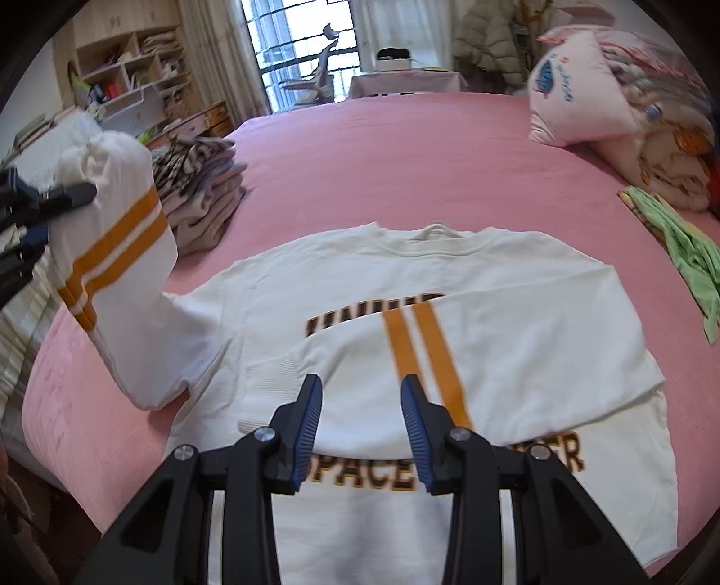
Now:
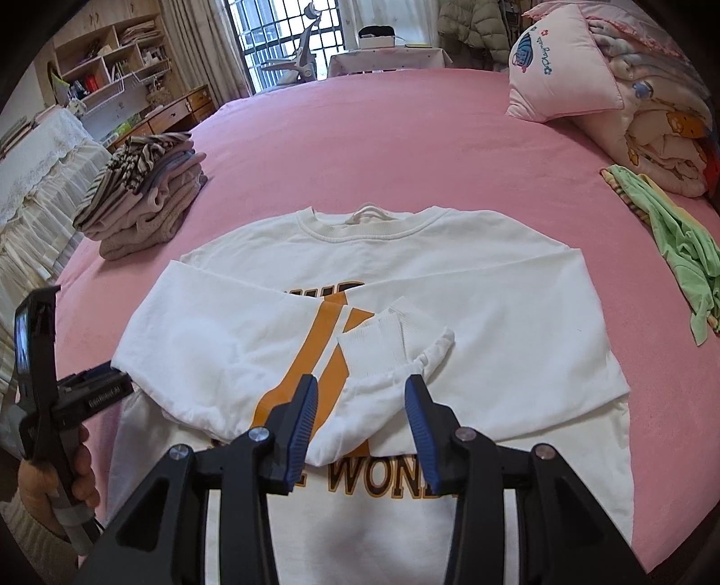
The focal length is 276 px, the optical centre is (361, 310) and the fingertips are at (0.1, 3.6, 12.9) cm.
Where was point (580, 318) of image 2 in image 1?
[622, 323]
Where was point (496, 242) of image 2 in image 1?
[547, 259]
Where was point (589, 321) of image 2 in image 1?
[630, 326]
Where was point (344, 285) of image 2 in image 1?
[427, 296]
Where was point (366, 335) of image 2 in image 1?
[457, 339]
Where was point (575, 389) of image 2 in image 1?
[625, 380]
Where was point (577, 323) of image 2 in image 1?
[620, 328]
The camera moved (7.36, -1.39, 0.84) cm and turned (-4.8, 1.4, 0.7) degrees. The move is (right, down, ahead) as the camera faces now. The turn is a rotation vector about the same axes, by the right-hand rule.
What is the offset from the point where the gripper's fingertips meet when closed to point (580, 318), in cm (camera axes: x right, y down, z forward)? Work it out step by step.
In image 1: (622, 323)
Lens distortion: too large to triangulate
Depth by eye ≈ 19.7 cm
Right of the camera ≈ 20.4 cm
Down from the camera ≈ 0.8 cm
From the fingertips = (right, down, depth) - fingertips = (20.4, 0.8, 19.7) - (0.1, 3.6, 12.9) = (20.3, -2.8, 6.8) cm
Between the fingers? no
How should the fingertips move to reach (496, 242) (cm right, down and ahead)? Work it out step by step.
In image 1: (547, 259)
Lens distortion: too large to triangulate
Depth by eye ≈ 27.2 cm
Right of the camera ≈ 14.9 cm
Down from the camera ≈ -7.5 cm
From the fingertips = (right, down, depth) - fingertips = (14.9, -7.5, 27.2) - (0.1, 3.6, 12.9) = (14.8, -11.1, 14.3) cm
Between the fingers? no
